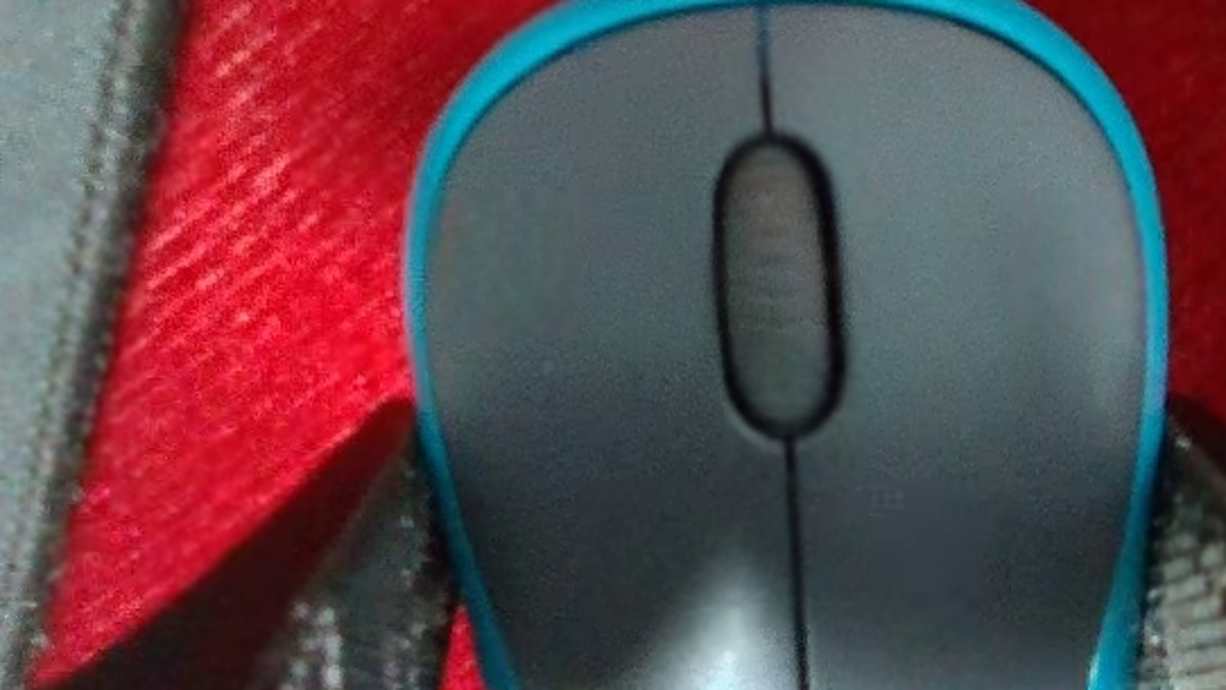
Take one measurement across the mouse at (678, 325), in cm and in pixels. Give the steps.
True size ≈ 5.5 cm
Edge pixels: (408, 325), (1166, 325)
Size in pixels = 1166 - 408 = 758 px
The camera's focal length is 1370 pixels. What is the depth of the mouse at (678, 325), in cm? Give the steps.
Distance = focal length × true size / size in pixels = 1370 × 5.5 / 758 = 9.9 cm
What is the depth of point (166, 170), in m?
0.126
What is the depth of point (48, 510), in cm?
13.9
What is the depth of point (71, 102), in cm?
12.0
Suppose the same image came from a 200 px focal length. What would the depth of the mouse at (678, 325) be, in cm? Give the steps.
Distance = focal length × true size / size in pixels = 200 × 5.5 / 758 = 1.5 cm
